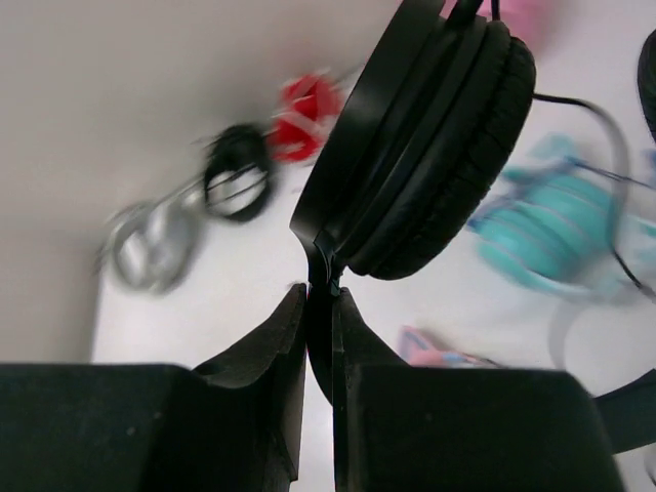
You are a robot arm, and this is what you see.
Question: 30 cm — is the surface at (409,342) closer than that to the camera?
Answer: no

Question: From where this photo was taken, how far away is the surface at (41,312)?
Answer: 87 cm

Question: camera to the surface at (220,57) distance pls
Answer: 65 cm

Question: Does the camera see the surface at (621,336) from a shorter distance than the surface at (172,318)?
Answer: yes

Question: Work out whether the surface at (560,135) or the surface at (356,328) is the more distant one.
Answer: the surface at (560,135)

